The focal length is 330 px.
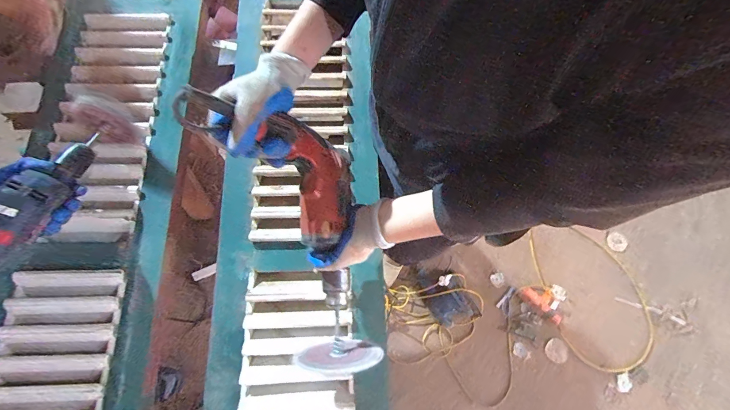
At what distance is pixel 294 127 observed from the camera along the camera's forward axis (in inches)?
15.87

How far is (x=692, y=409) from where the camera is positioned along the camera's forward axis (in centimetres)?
122.5

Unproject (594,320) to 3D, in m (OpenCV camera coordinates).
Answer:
(0.903, 0.454, 1.304)

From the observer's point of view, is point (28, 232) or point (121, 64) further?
point (121, 64)

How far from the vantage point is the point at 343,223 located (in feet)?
1.468

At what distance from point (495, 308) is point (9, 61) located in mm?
2341

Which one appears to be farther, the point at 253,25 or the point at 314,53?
the point at 253,25

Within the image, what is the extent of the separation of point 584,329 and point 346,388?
46.97 inches

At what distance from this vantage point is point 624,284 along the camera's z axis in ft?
4.437

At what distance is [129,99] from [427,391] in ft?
3.988

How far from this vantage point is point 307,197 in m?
0.441

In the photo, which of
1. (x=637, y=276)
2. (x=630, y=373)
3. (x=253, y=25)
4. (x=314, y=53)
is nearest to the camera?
(x=314, y=53)

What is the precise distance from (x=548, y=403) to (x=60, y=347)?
4.655 ft

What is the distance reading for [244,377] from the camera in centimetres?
51.5

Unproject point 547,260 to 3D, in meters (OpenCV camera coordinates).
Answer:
(0.753, 0.229, 1.364)

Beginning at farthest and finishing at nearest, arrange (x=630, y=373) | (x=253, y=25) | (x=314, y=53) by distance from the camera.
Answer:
(x=630, y=373) → (x=253, y=25) → (x=314, y=53)

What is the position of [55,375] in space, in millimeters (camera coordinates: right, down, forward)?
(-477, 263, 510)

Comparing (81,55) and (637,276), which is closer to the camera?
(81,55)

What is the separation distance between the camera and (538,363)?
123.6cm

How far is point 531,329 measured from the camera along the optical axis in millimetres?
1262

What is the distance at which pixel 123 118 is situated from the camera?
60.6 cm

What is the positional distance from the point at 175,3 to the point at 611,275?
172.5 centimetres

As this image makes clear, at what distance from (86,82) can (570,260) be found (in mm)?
1634
